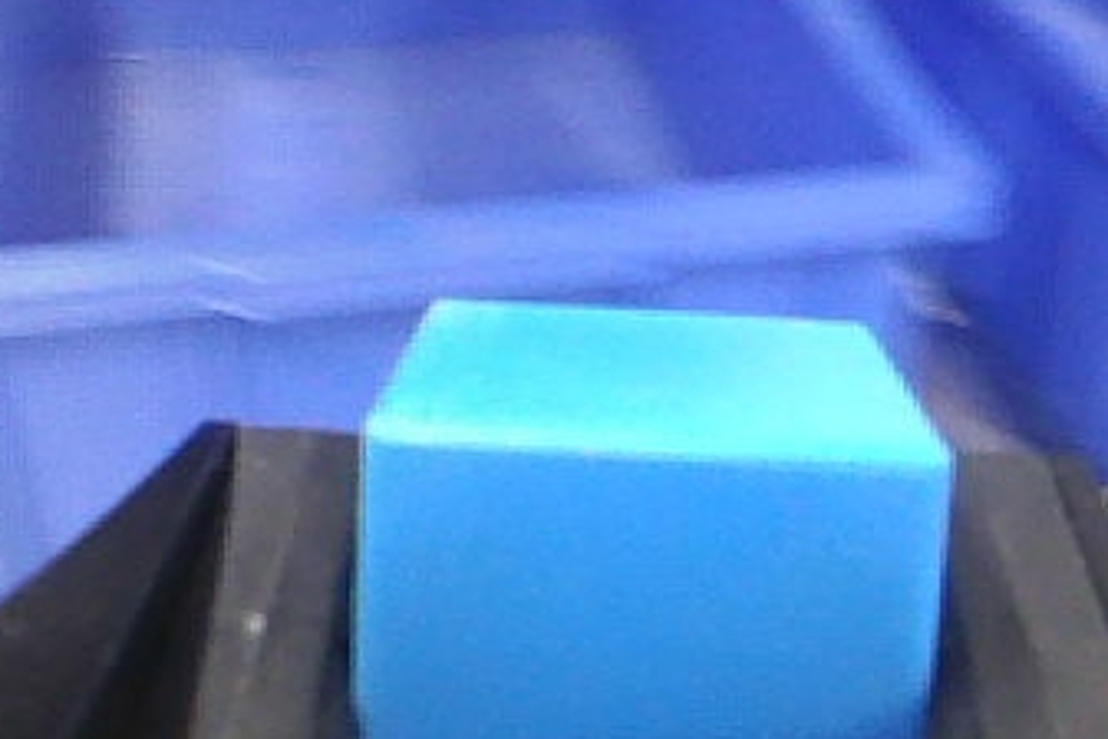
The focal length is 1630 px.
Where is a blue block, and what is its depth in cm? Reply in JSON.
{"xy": [654, 536], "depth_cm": 9.7}
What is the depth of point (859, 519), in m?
0.10
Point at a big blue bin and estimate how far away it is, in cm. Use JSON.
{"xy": [311, 47], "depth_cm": 89.3}
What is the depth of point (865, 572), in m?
0.10
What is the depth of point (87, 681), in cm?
8.3
